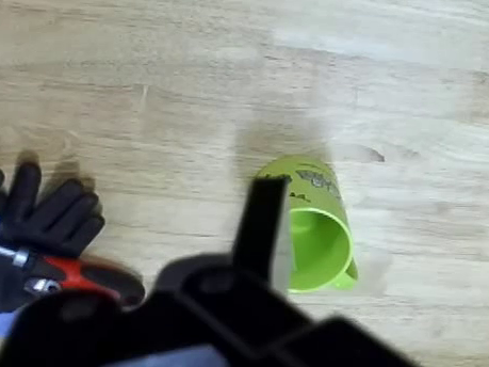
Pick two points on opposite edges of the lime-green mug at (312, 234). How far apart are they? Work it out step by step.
True size: about 12.3 cm
Edge pixels: (291, 156), (326, 286)
Size in pixels = sqrt((326 - 291)^2 + (286 - 156)^2) = 135 px
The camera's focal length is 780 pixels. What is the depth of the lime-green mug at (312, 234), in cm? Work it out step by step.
Distance = focal length * true size / size in pixels = 780 * 12.3 / 135 = 71.1 cm
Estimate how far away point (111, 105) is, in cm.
67.8
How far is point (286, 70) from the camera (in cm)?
68.9
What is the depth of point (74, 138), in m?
0.687
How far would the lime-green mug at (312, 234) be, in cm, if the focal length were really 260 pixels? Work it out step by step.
Distance = focal length * true size / size in pixels = 260 * 12.3 / 135 = 23.7 cm
